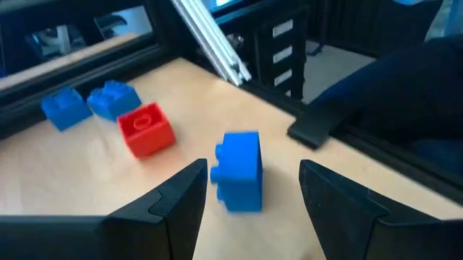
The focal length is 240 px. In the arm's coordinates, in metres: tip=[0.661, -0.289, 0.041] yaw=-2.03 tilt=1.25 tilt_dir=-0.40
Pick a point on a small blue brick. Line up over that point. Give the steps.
Small blue brick: at (239, 171)
Spot straight below the gripper: (255, 174)
Gap right in the image ≈ -0.007 m
Gap up in the image ≈ 0.001 m
Image right, in the arm's axes = (cos(yaw), sin(yaw)) = (cos(-2.03), sin(-2.03)) = (-0.443, -0.896)
Image up, in the arm's axes = (-sin(yaw), cos(yaw)) = (0.896, -0.443)
Move = gap right × image right + gap up × image up = -0.007 × (-0.443, -0.896) + 0.001 × (0.896, -0.443) = (0.004, 0.006) m
Target = tip + move = (0.661, -0.289) + (0.004, 0.006) = (0.665, -0.283) m
Length of the move = √(0.004² + 0.006²) = 0.007 m
Lined up to begin with (within 0.02 m)? 0.007 < 0.02, so yes
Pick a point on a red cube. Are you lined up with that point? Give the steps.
Red cube: at (146, 130)
Spot straight below the gripper: (255, 174)
Gap right in the image ≈ -0.070 m
Gap up in the image ≈ 0.049 m
Image right, in the arm's axes = (cos(yaw), sin(yaw)) = (cos(-2.03), sin(-2.03)) = (-0.443, -0.896)
Image up, in the arm's axes = (-sin(yaw), cos(yaw)) = (0.896, -0.443)
Move = gap right × image right + gap up × image up = -0.070 × (-0.443, -0.896) + 0.049 × (0.896, -0.443) = (0.075, 0.041) m
Target = tip + move = (0.661, -0.289) + (0.075, 0.041) = (0.736, -0.248) m
Length of the move = √(0.075² + 0.041²) = 0.085 m
Lined up (within 0.02 m)? 0.085 ≥ 0.02, so no
